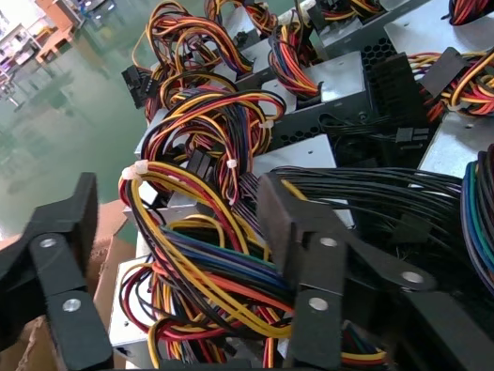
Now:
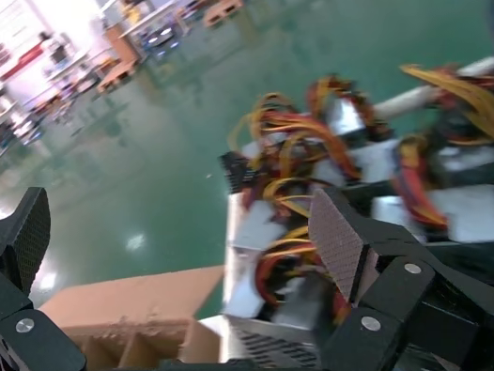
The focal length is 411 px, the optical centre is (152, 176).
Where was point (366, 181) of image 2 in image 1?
[254, 72]
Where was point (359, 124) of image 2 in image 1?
[253, 26]
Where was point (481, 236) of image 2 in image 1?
[344, 93]
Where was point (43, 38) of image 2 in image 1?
out of view
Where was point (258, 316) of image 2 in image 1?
[155, 206]
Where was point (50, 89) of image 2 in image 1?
out of view
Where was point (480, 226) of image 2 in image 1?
[344, 86]
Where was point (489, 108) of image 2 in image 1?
out of view
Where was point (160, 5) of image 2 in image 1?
out of view
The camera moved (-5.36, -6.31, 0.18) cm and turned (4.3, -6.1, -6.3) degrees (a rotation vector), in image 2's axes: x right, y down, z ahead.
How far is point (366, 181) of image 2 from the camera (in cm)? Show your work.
Match in image 1: (254, 72)
Lens distortion: small
Corrected for the turn = (254, 72) rotated by (-4.3, 6.1, 6.3) degrees = (309, 116)
Shift in y = 116 - 181 = -65 px
Pixels from centre = 116 - 176 = -60 px
Depth = (focal length × move down - pixels from centre × move ahead) / shift = (411 × (-6.31) - (-60) × 0.18) / (-65) = (-2593.41 - (-10.8)) / (-65) = -2582.61 / (-65) = 39.7 cm
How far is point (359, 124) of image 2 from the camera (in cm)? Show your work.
Match in image 1: (253, 26)
Lens distortion: small
Corrected for the turn = (253, 26) rotated by (-4.3, 6.1, 6.3) degrees = (312, 70)
Shift in y = 70 - 124 = -54 px
Pixels from centre = 70 - 176 = -106 px
Depth = (focal length × move down - pixels from centre × move ahead) / shift = (411 × (-6.31) - (-106) × 0.18) / (-54) = (-2593.41 - (-19.08)) / (-54) = -2574.33 / (-54) = 47.7 cm
